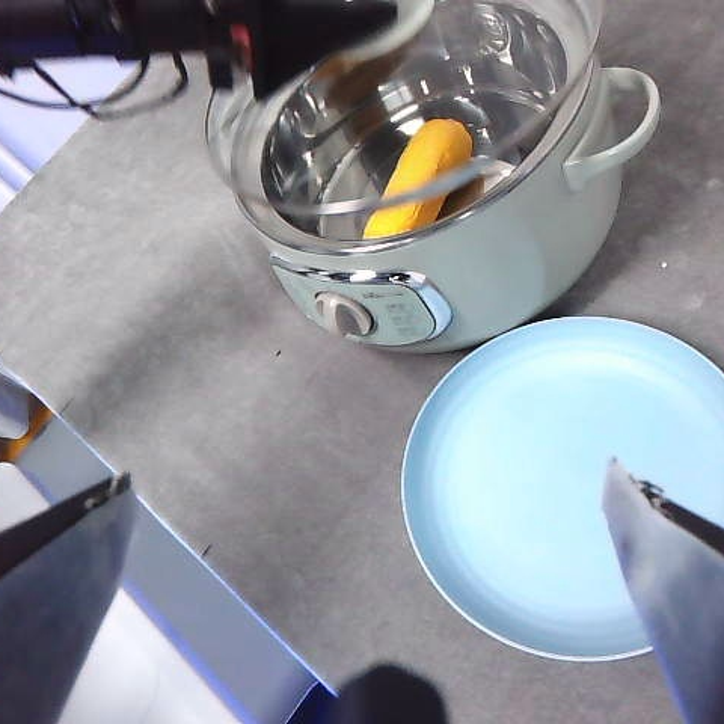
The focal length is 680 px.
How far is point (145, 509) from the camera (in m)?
0.53
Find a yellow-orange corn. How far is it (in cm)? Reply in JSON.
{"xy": [417, 174], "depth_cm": 45.4}
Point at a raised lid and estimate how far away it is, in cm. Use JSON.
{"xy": [516, 59], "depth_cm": 46.3}
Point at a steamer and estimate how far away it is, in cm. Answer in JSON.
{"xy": [516, 257], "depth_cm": 39.3}
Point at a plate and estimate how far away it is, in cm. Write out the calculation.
Position in the image: (578, 469)
Opposite edges: (451, 605), (706, 359)
Size in pixels = sqrt((706 - 451)^2 + (605 - 359)^2) = 354 px
True size ≈ 20.0 cm
Distance = focal length * true size / size in pixels = 680 * 20.0 / 354 = 38.4 cm
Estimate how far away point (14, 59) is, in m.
0.35
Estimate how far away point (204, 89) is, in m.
0.77
